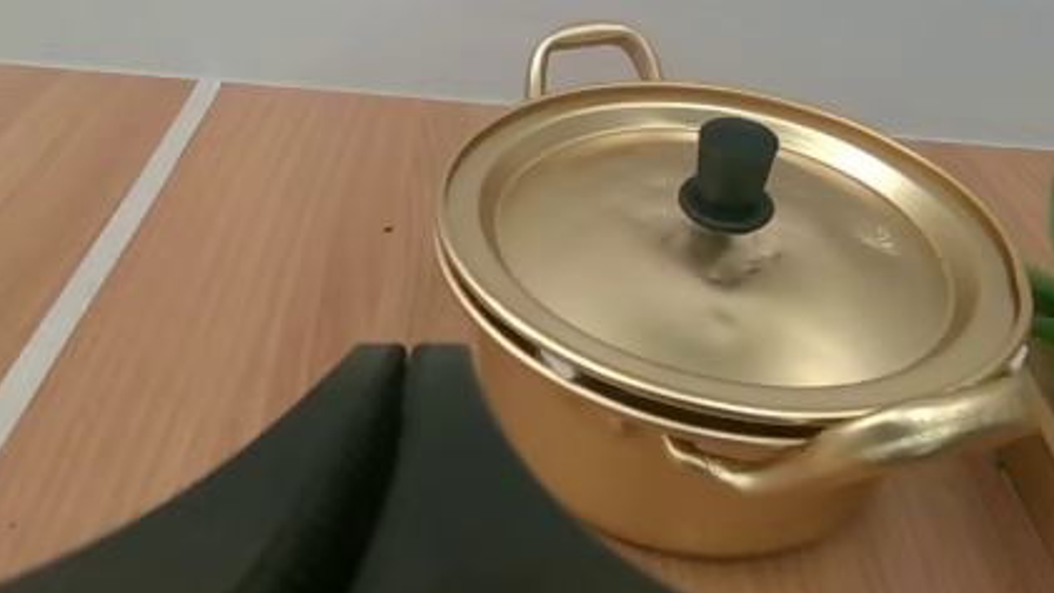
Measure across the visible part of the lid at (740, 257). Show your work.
True size ≈ 16.6 cm
Opposite edges: (470, 144), (1003, 367)
Size in the image = sqrt((1003 - 470)^2 + (367 - 144)^2) = 578 px
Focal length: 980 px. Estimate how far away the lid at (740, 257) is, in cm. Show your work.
Depth = focal length * true size / size in the image = 980 * 16.6 / 578 = 28.1 cm
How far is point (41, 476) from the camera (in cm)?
27.6
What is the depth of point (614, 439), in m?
0.238
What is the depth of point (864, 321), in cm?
25.3
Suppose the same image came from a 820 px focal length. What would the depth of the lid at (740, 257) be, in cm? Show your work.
Depth = focal length * true size / size in the image = 820 * 16.6 / 578 = 23.6 cm
